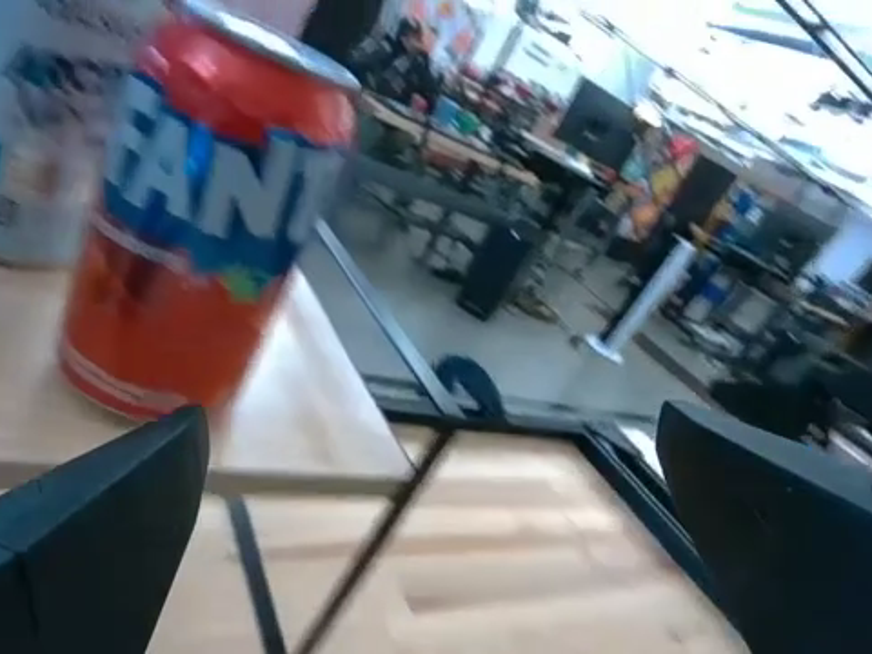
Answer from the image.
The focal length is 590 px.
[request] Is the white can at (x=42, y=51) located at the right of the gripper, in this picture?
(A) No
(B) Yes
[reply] (A)
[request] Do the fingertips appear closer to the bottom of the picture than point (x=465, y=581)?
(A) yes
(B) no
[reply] (B)
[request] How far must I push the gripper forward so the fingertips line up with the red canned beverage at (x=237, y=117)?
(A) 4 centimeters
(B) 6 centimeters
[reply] (B)
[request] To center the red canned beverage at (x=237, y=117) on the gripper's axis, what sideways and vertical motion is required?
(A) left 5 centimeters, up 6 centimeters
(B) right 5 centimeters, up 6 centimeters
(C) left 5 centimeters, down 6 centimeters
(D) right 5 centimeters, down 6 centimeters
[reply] (A)
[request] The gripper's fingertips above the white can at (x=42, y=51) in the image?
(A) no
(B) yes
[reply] (A)
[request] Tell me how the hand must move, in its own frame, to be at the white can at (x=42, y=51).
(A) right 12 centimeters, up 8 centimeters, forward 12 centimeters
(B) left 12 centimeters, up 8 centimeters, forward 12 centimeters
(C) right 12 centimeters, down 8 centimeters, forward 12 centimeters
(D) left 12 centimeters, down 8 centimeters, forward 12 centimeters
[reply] (B)
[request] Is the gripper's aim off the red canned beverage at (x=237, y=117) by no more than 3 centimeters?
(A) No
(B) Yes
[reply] (A)
